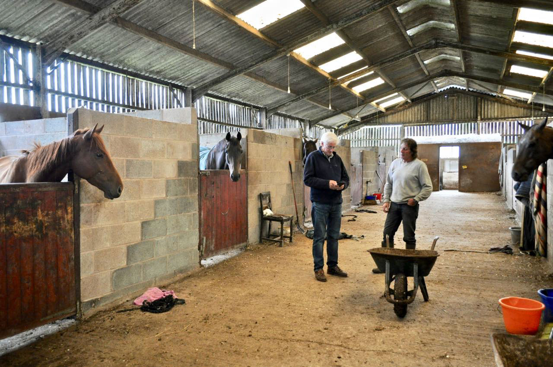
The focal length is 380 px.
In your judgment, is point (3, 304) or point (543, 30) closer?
point (3, 304)

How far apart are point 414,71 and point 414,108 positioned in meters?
5.62

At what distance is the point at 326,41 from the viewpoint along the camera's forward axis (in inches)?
433

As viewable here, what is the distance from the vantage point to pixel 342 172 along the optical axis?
446 centimetres

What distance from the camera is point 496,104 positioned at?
19797 millimetres

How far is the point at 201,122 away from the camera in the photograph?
11750mm

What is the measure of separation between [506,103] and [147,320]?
21.4 meters

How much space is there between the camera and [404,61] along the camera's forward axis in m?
14.8

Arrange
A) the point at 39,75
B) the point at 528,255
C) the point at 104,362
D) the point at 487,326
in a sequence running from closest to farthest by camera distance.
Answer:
the point at 104,362 < the point at 487,326 < the point at 528,255 < the point at 39,75

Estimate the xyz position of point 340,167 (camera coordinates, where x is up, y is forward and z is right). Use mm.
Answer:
(190, 4438, 753)

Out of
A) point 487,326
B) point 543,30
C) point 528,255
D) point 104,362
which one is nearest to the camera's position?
point 104,362

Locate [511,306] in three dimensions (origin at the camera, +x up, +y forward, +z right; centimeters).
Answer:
(-93, 286, 178)

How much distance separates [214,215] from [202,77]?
246 inches

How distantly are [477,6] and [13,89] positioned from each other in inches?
391

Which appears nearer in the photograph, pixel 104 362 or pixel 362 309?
pixel 104 362

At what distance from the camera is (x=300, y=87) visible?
14.1 metres

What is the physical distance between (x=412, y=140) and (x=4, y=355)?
4.18m

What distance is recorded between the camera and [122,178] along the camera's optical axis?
3.67m

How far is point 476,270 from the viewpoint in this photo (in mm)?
4758

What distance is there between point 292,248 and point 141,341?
3.54m

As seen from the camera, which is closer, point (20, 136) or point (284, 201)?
point (20, 136)

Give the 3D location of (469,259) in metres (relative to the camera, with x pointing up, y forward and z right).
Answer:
(-1.07, 5.32, 2.72)

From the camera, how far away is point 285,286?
4.15 m
